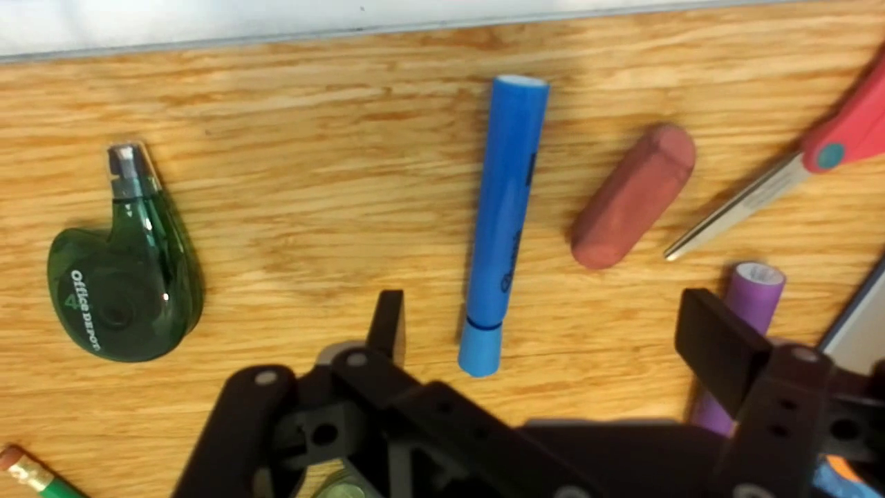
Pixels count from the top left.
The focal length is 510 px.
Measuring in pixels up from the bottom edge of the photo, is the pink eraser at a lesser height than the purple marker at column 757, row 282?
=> no
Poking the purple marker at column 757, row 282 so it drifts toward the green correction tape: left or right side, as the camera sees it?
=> right
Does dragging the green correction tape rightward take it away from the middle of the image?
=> no
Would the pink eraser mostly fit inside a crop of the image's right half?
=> yes
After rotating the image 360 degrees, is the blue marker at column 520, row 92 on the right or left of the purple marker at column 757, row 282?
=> left
